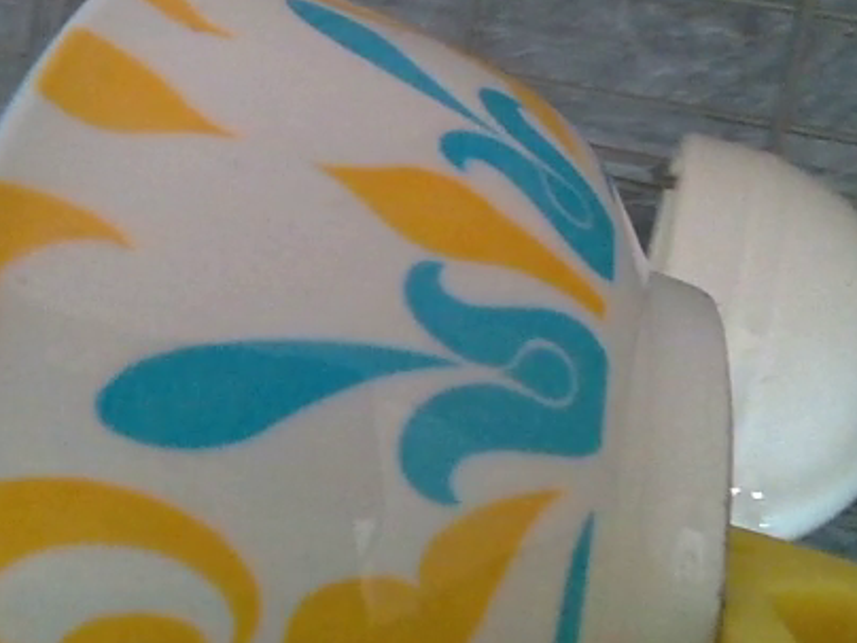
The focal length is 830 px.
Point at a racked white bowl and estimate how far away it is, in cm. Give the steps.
Pixel: (796, 351)
Edges: (746, 147), (856, 500)
Size in the image = sqrt((856 - 746)^2 + (500 - 147)^2) = 370 px
Real size ≈ 8.6 cm
Distance = focal length * real size / size in the image = 830 * 8.6 / 370 = 19.3 cm
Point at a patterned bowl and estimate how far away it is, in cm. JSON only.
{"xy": [276, 372], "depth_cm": 5.4}
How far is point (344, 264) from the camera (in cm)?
5.8
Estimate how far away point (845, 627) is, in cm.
6.5
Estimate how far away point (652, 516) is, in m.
0.064
